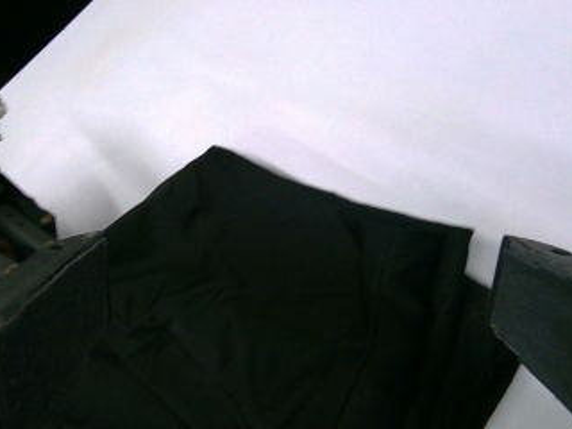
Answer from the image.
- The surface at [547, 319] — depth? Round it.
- I'd estimate 3 inches.
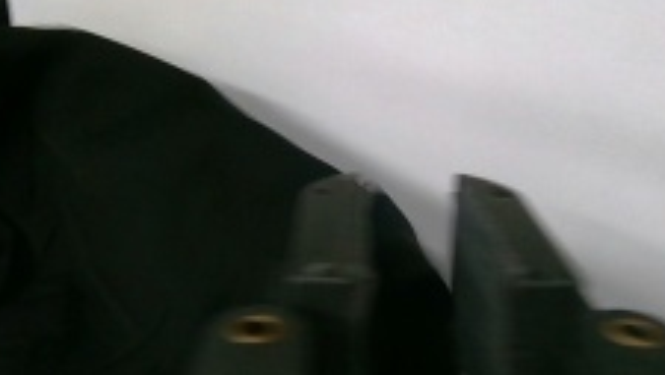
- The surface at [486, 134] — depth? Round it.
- I'd estimate 8 inches.
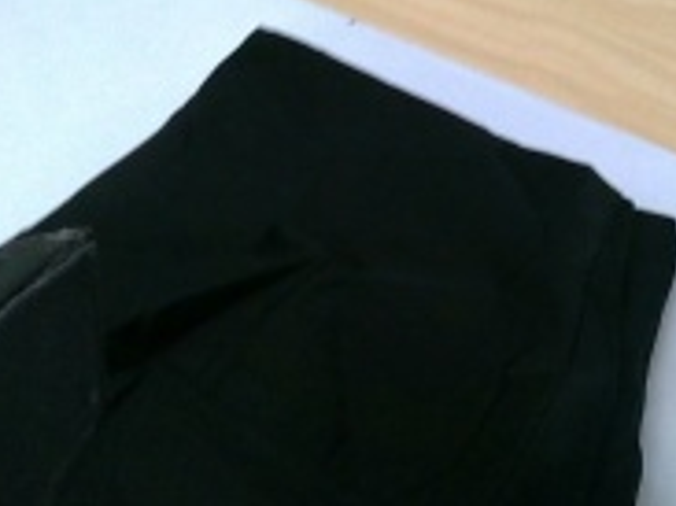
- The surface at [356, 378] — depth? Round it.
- I'd estimate 7 inches.
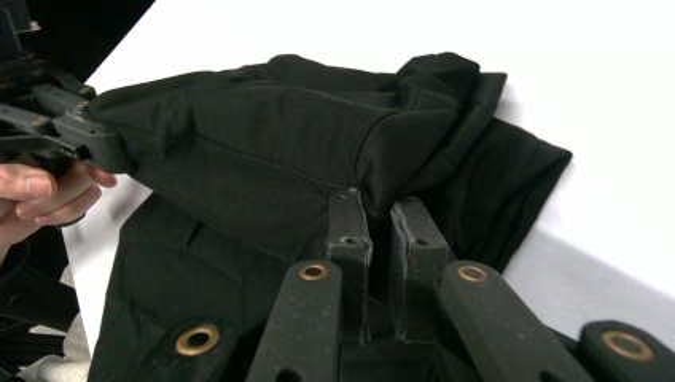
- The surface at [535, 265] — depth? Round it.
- I'd estimate 5 inches.
